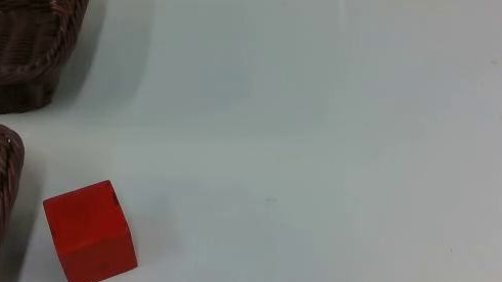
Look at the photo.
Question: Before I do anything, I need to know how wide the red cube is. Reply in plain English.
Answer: It measures about 0.048 metres.

